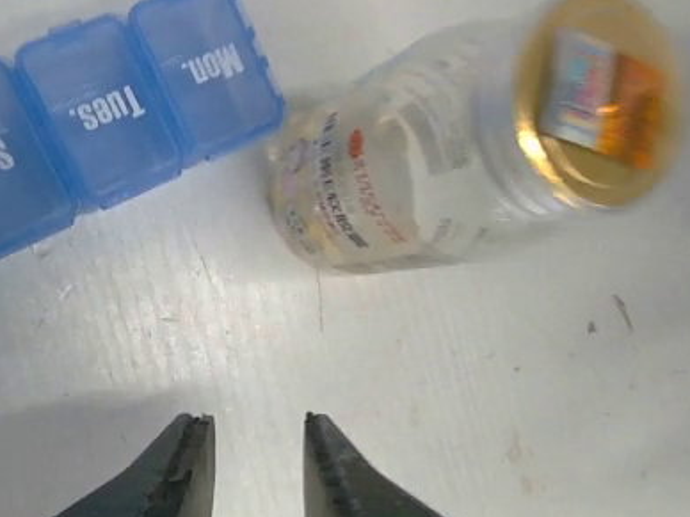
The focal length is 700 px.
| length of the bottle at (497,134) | 3.9 inches |
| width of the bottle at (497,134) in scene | 1.8 inches |
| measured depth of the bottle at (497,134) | 4.7 inches |
